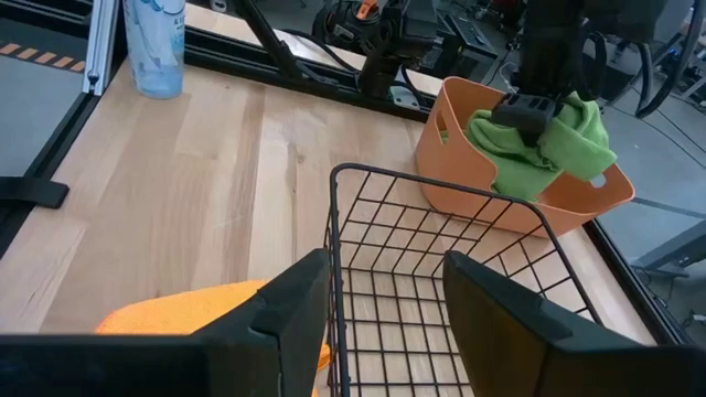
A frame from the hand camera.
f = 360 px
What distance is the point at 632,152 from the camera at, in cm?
316 cm.
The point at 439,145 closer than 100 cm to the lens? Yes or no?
Yes.
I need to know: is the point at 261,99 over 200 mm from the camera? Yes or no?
Yes.
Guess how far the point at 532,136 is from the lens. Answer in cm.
39 cm.
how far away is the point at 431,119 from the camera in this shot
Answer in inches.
19 in.
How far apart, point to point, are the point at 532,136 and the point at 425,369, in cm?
27 cm.
